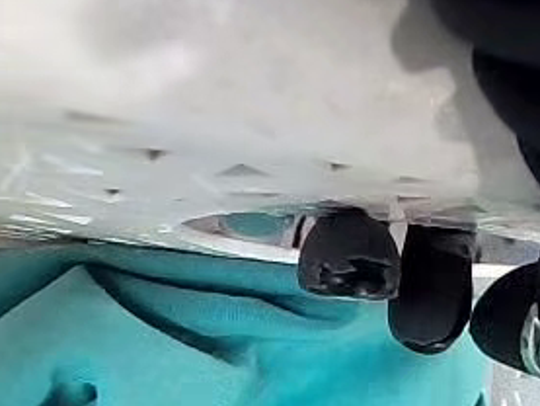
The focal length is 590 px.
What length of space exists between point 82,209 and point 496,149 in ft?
0.244

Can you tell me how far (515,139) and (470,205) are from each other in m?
0.023

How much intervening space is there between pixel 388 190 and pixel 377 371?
7.0 cm

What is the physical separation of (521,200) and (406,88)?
3.3 cm

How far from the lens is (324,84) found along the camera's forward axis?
6.4cm

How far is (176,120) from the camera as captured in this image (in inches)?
2.55

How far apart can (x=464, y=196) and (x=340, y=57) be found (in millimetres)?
36

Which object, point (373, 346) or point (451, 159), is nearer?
point (451, 159)

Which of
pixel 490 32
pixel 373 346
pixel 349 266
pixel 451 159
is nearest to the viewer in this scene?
pixel 490 32

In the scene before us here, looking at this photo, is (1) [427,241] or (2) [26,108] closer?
(2) [26,108]

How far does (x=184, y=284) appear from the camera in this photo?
0.147m

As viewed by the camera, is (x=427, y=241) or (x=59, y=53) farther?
(x=427, y=241)

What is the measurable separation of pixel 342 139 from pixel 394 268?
0.040 meters

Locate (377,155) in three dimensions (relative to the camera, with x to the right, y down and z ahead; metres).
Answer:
(0.014, -0.006, 0.073)

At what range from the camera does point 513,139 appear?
0.072 meters

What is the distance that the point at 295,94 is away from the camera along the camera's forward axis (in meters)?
0.064

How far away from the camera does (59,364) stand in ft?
0.438

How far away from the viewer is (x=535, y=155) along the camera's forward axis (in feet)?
0.212

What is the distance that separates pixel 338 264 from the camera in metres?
0.103

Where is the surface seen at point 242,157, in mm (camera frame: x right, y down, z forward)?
(-3, -6, 74)

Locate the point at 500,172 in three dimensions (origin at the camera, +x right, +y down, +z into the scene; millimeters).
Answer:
(32, -4, 78)

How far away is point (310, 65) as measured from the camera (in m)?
0.062

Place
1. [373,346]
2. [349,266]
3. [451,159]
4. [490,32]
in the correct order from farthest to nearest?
[373,346] > [349,266] > [451,159] > [490,32]
